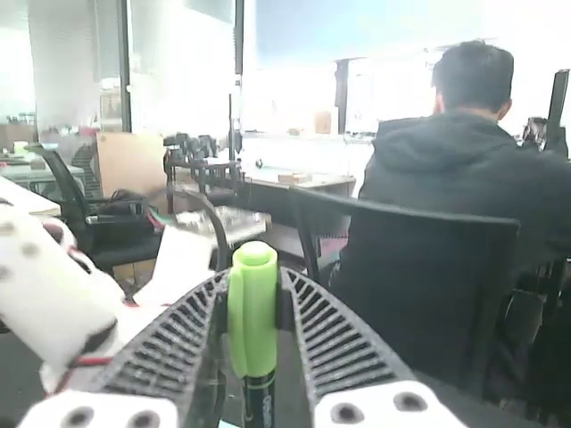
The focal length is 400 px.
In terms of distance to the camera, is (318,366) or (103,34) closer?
(318,366)

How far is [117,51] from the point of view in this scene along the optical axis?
2.741 m

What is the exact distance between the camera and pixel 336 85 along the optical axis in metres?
2.690

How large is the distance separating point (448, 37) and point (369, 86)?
519 millimetres

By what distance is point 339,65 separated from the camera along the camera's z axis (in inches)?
104.51

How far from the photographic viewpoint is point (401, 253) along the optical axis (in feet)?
2.287

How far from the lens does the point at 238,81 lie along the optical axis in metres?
3.193

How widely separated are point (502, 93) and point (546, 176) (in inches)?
9.40

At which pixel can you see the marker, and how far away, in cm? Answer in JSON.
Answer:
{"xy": [254, 304], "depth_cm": 12.2}

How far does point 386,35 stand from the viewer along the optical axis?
2.426 metres

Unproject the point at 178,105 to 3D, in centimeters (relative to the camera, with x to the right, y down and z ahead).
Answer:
(-76.3, -78.9, 306.1)

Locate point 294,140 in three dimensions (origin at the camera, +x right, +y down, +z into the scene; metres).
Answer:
(0.104, -0.494, 2.863)

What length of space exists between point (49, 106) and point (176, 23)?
1108 millimetres

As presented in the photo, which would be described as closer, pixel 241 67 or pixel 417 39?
pixel 417 39

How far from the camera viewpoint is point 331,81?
8.903 feet

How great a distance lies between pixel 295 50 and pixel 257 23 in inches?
17.28

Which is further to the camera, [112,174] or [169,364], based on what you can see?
[112,174]

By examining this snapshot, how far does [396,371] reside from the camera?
0.282 feet
